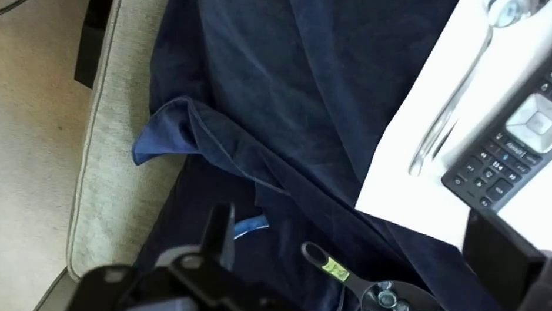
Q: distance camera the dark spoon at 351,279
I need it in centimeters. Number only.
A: 44.5
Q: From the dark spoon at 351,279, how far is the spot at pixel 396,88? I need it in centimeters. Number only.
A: 20.6
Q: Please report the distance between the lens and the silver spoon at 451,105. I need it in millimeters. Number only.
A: 344
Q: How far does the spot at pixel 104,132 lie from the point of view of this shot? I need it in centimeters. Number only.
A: 66.7
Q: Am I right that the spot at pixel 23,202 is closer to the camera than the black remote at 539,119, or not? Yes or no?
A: No.
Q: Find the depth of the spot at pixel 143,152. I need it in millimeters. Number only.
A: 600
